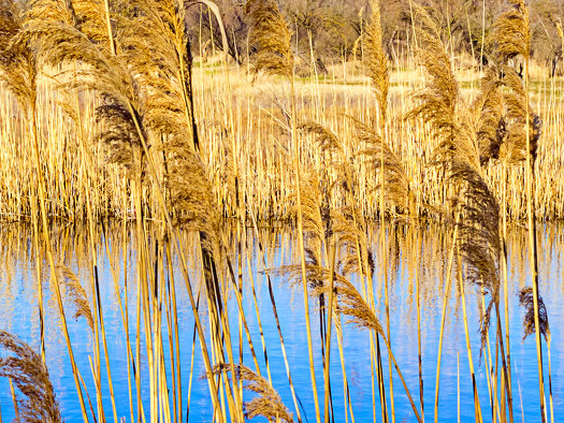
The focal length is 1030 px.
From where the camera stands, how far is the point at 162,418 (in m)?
2.24

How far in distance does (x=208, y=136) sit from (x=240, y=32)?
3.81 meters

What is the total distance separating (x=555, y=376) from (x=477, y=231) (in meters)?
4.19

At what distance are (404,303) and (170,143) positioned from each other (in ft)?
19.1

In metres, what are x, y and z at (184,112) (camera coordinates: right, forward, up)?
(-0.19, 2.00, 0.19)

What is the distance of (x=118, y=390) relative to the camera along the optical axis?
5610mm

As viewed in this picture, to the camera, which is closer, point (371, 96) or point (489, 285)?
point (489, 285)

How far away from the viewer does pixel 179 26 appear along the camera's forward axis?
6.29 ft

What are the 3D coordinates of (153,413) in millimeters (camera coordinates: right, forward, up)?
(-286, 2252, -450)

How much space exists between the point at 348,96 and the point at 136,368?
1372 centimetres

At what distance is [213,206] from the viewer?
1.93 metres

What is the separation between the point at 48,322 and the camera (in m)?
7.06

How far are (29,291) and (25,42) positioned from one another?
6.04 m

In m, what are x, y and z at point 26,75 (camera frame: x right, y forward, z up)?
(-0.59, 2.34, 0.31)

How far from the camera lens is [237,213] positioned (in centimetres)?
307

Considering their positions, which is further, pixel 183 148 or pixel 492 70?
pixel 492 70

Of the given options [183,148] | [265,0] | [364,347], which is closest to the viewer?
[183,148]

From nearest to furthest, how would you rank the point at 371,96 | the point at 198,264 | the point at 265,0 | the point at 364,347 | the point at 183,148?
1. the point at 183,148
2. the point at 265,0
3. the point at 364,347
4. the point at 198,264
5. the point at 371,96

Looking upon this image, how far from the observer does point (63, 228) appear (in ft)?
32.7

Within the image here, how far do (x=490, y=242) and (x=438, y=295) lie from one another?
4.91 meters

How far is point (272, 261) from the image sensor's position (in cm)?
766

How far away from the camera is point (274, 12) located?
236 centimetres

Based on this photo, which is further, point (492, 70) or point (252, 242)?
point (252, 242)
